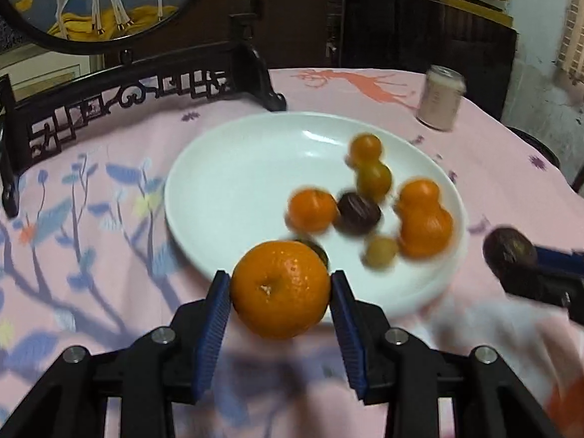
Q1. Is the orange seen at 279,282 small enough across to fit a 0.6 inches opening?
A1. no

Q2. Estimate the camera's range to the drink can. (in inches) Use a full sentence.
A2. In camera coordinates, the drink can has a depth of 15.2 inches.

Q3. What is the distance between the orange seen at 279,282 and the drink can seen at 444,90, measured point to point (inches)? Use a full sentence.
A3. A straight line from the orange seen at 279,282 to the drink can seen at 444,90 would be 16.3 inches long.

